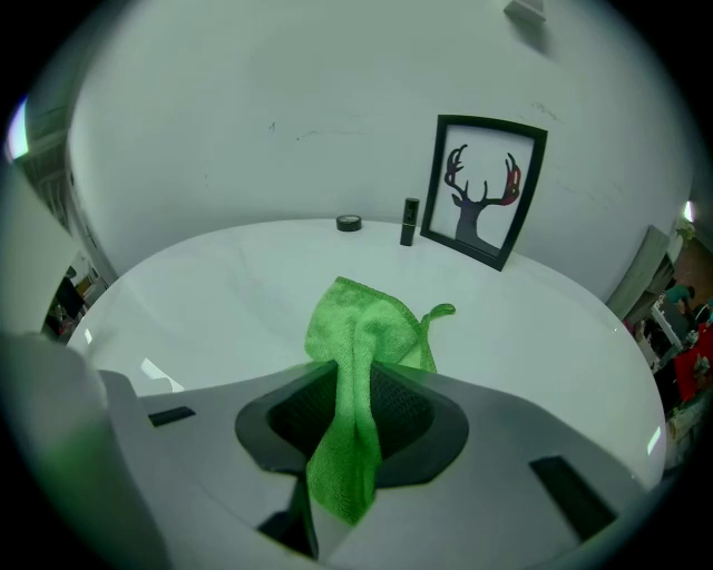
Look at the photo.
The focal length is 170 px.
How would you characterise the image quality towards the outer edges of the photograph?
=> The outer edges are dark and blurred, with strong wide-angle distortion.
Which lies at the greater depth: the green cloth at (x=363, y=338) or pixel (x=306, y=376)?
=> The green cloth at (x=363, y=338)
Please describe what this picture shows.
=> A gripper holds a green cloth above a white table, on which stand a framed picture of a deer, a small dark upright object and a low round dark object, with a pale wall behind.
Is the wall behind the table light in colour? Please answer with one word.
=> Yes
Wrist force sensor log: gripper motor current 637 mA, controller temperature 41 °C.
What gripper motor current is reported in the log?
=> 637 mA
